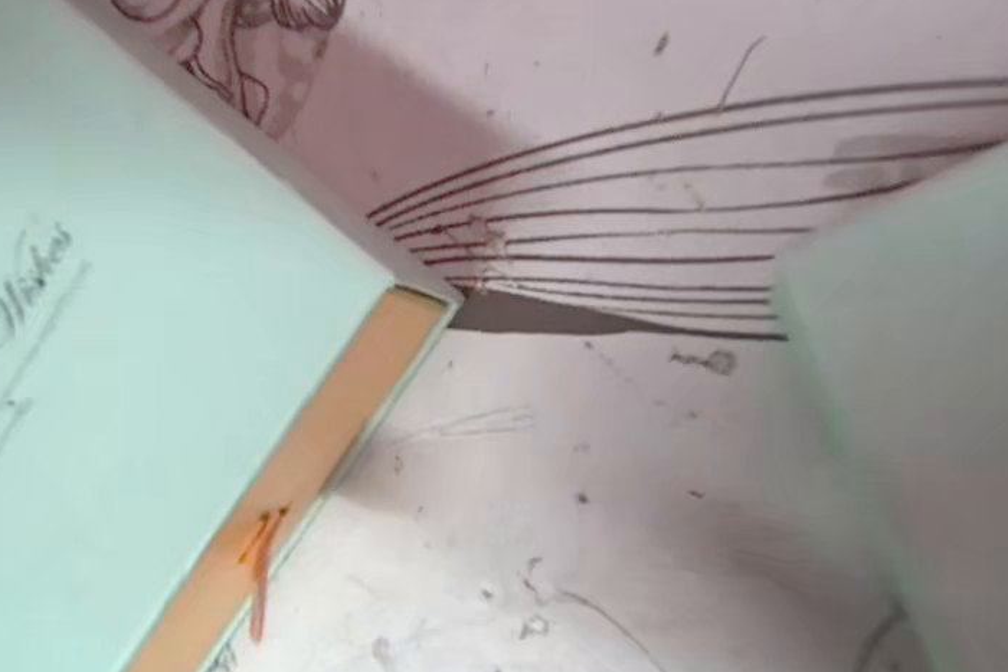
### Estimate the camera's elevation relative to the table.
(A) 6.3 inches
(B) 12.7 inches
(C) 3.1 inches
A

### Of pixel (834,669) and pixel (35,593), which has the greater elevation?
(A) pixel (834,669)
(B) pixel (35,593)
B

